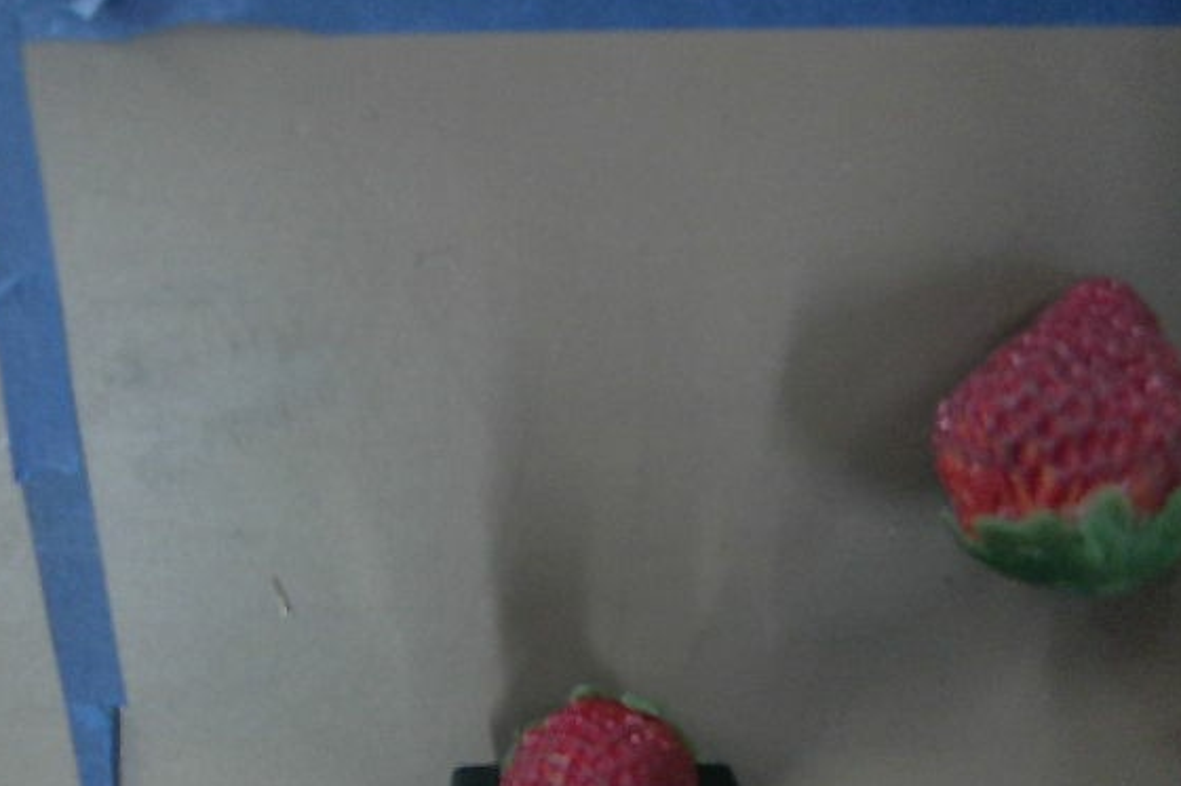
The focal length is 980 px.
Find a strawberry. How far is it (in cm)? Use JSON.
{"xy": [1059, 441], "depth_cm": 11.4}
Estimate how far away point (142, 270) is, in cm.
13.3
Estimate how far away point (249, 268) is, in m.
0.13
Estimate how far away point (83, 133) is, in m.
0.13
